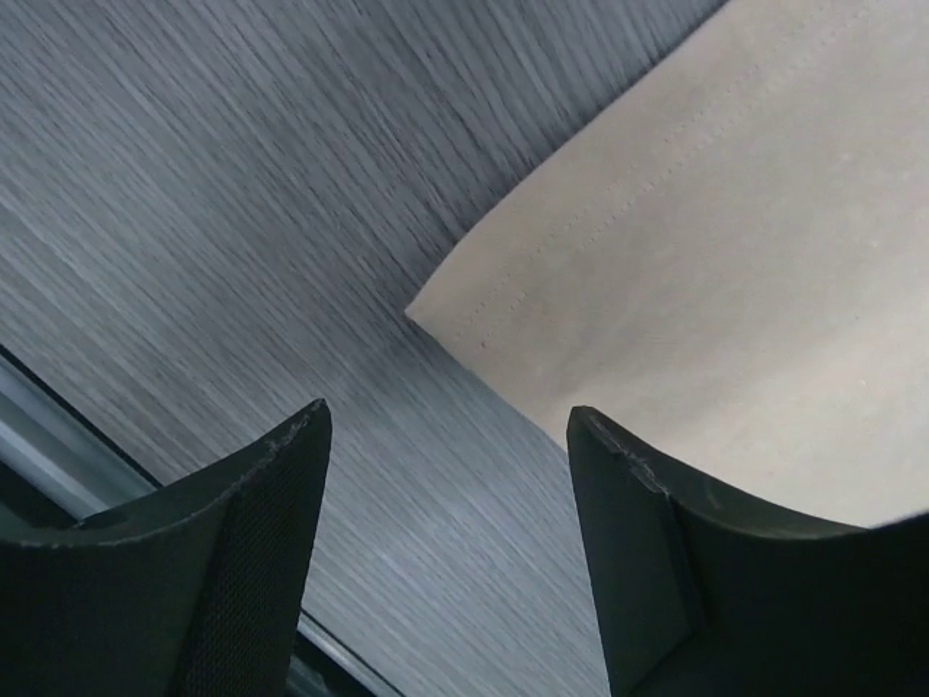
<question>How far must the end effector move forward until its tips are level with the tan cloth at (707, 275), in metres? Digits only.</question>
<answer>0.03</answer>
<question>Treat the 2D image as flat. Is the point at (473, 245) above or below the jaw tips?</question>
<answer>above</answer>
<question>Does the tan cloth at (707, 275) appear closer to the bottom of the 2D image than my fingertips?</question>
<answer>no</answer>
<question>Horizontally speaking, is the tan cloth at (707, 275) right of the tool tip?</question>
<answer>yes</answer>
